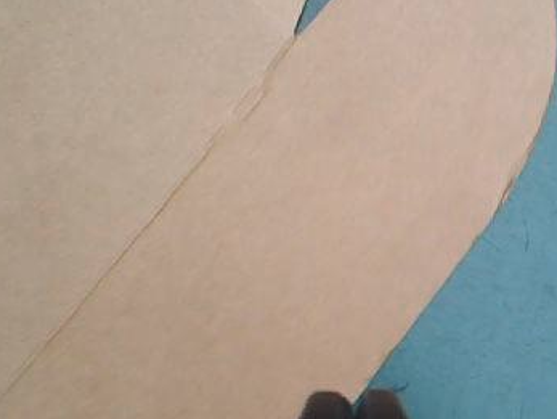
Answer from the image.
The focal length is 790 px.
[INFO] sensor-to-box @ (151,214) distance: 29.3 centimeters.
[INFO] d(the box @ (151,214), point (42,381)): 6.9 centimeters.
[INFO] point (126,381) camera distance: 28.1 centimeters.
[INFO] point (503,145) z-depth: 29.2 centimeters.
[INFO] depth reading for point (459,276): 28.6 centimeters.
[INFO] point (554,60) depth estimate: 29.8 centimeters.
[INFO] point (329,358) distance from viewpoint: 28.3 centimeters.
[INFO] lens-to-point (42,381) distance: 28.1 centimeters.
